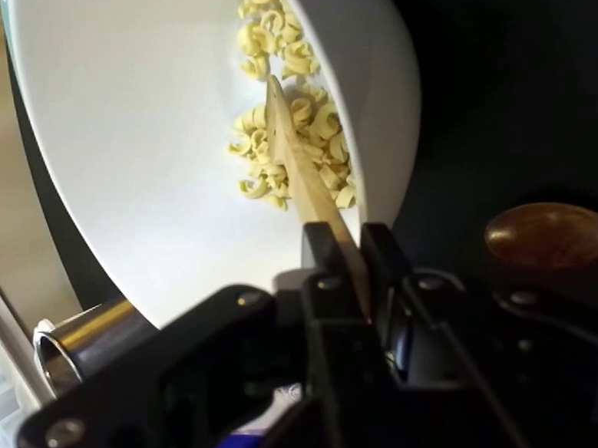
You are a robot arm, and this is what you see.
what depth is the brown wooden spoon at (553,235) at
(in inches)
12.4

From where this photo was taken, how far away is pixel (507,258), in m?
0.338

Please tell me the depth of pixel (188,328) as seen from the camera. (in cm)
11.2

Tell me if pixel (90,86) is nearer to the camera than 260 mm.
no

